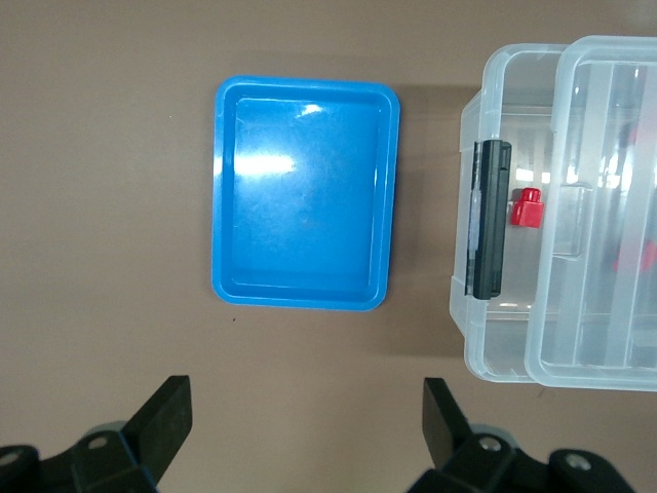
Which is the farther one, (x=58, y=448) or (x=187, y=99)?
(x=58, y=448)

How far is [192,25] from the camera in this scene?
0.573 meters

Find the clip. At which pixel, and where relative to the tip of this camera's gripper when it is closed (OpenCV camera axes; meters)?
[491,220], offset (0.187, -0.096, 0.275)

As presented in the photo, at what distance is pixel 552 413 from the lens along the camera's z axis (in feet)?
2.161

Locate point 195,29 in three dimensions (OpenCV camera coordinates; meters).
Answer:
(-0.198, -0.322, 0.574)

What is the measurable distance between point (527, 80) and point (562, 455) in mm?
509

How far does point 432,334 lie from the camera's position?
63.9 cm

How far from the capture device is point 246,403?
0.653m

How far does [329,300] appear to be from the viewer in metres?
0.609

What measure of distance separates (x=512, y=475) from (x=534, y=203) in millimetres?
552

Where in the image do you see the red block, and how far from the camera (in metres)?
[528, 207], 0.575 metres

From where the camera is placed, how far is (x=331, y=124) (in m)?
0.593

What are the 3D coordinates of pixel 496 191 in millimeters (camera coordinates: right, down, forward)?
(181, -65, 437)

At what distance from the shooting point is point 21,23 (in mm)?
571

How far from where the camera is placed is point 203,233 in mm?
615

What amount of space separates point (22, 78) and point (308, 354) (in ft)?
1.957

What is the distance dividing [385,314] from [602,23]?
0.534 metres

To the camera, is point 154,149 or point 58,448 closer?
point 154,149
